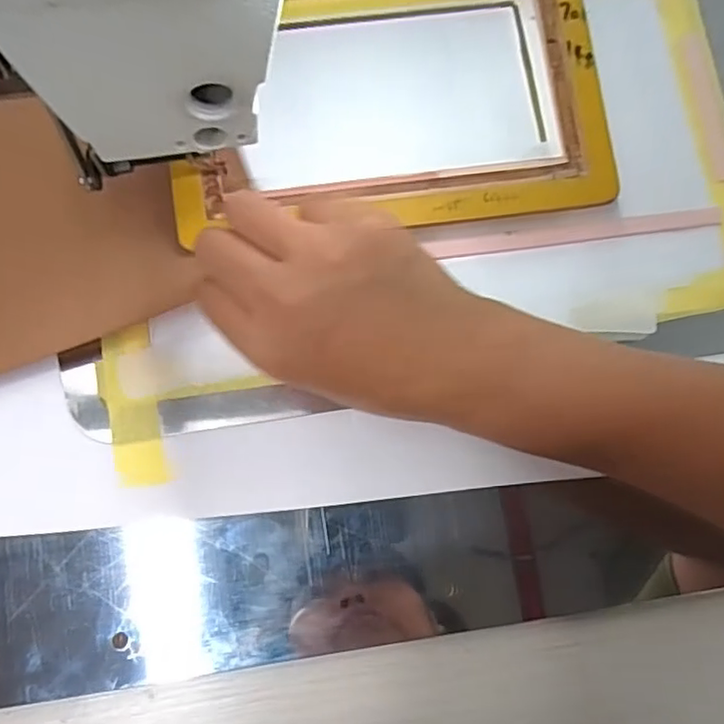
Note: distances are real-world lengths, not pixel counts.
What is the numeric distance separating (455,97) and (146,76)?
21.8 cm

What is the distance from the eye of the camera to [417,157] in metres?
0.377

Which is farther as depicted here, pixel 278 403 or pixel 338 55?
pixel 338 55

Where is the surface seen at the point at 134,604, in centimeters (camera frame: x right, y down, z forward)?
(-11.2, 11.9, 27.8)

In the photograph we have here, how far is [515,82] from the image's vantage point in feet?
1.204

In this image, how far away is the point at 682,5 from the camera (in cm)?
37.9

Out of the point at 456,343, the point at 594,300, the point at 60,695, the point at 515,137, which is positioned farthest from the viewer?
the point at 515,137

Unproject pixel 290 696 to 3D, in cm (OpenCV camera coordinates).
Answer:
(-3.6, 16.7, 27.9)

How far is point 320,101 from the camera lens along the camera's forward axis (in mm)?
381

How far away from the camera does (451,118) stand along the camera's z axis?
14.81 inches

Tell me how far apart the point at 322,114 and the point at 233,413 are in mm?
195

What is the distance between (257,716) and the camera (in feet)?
0.908

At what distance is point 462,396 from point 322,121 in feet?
0.725

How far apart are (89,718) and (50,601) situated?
2.37 inches

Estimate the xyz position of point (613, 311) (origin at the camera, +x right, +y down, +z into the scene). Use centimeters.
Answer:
(13.4, -2.5, 32.6)

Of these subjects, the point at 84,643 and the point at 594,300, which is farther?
the point at 594,300

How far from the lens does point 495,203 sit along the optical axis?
32.3 centimetres

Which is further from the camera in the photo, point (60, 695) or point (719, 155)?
point (719, 155)

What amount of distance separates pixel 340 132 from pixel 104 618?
0.303 metres

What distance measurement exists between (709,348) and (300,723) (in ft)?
0.949

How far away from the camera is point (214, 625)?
0.276m

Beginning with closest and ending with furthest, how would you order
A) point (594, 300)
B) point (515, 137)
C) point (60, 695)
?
1. point (60, 695)
2. point (594, 300)
3. point (515, 137)

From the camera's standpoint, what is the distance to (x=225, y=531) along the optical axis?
290mm
